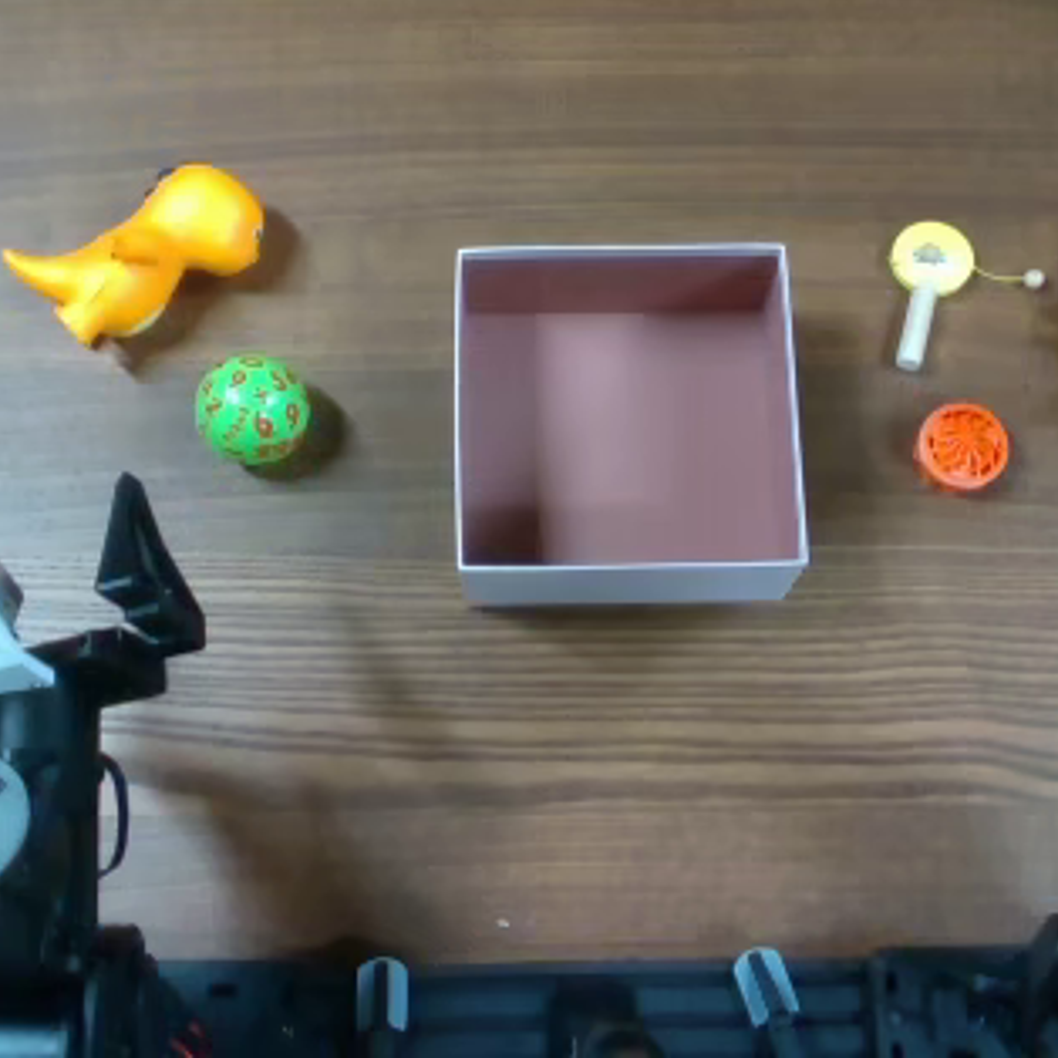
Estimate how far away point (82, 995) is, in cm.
63.2
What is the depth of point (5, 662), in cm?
68.5
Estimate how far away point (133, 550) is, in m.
0.698
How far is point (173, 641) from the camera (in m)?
0.729
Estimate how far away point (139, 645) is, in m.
0.724
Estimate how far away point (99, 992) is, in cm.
64.1
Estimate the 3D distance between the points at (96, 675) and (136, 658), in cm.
2.3
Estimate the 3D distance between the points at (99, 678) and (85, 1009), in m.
0.146
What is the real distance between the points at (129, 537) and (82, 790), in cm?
11.4
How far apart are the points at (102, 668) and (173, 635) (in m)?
0.040
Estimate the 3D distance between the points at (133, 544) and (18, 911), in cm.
17.0
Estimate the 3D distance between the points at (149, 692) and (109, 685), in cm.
2.1
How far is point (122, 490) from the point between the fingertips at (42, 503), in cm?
5.2
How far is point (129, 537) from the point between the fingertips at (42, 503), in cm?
7.8
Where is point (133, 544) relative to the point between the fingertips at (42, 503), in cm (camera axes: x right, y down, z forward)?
5.9, 1.7, -5.5
